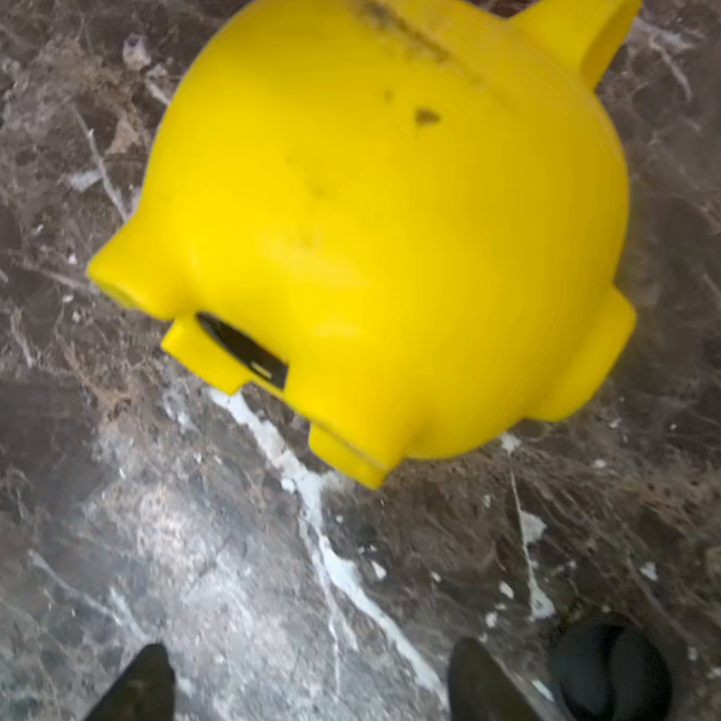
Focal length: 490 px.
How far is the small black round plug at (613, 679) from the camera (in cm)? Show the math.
Physical size ≈ 3.4 cm
Edge pixels: (571, 719), (654, 642)
Size in pixels = √((654 − 571)² + (719 − 642)²) = 113 px
Distance from the camera = focal length × physical size / size in pixels = 490 × 3.4 / 113 = 14.7 cm
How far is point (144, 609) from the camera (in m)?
0.19
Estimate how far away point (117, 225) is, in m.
0.21
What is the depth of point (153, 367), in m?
0.20
